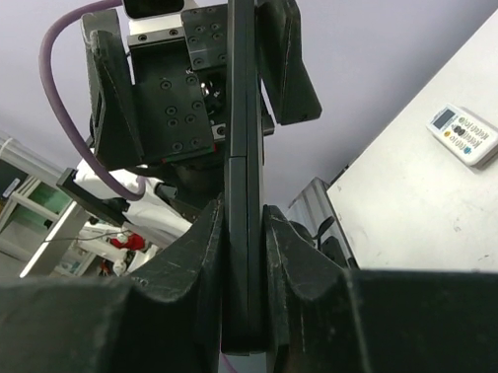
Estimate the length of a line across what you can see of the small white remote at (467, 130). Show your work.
True size: about 5.0 cm
Edge pixels: (450, 149), (477, 119)
Size in the image = sqrt((477 - 450)^2 + (149 - 119)^2) = 40 px
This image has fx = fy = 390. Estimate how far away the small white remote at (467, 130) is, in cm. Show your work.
Depth = focal length * true size / size in the image = 390 * 5.0 / 40 = 48.8 cm
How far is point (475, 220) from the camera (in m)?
0.434
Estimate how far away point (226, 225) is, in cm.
11.5
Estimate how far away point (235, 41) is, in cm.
14.8
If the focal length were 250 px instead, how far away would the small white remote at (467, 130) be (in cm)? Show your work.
Depth = focal length * true size / size in the image = 250 * 5.0 / 40 = 31.2 cm
